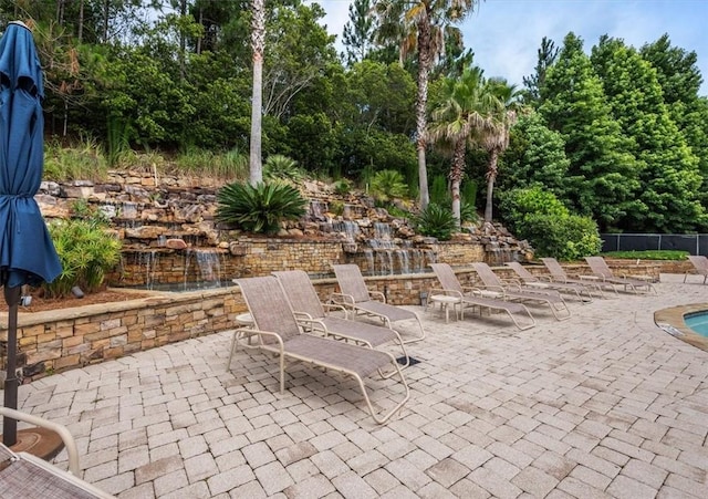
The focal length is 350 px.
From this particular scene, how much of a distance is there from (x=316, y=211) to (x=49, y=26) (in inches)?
379

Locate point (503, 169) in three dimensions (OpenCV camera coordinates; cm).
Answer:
(796, -423, 1850)

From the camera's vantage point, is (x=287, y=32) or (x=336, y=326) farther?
(x=287, y=32)

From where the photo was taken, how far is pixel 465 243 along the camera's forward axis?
40.9ft

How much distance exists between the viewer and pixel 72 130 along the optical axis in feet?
41.3

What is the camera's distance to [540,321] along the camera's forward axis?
593 cm

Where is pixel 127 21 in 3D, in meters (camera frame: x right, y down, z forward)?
(-9.86, -9.93, 15.17)

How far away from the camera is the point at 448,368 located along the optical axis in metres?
3.67

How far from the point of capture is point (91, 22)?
583 inches

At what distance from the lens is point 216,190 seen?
1135 cm

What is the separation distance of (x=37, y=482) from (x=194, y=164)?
12655 millimetres

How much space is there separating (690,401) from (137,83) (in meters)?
15.7

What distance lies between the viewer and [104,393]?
2.97 meters

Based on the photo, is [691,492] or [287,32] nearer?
[691,492]

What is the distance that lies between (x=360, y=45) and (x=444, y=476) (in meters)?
26.0

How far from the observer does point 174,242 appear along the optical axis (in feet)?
22.0

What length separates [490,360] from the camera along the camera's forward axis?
13.0 ft

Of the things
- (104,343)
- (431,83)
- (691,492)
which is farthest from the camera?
(431,83)

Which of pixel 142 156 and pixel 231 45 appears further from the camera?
pixel 231 45

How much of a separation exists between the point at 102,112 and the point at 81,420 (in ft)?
43.7

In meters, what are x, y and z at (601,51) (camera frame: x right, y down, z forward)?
(13.18, -10.56, 18.56)

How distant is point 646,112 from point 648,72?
6.36 feet

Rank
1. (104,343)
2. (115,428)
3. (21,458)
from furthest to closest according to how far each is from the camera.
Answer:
1. (104,343)
2. (115,428)
3. (21,458)
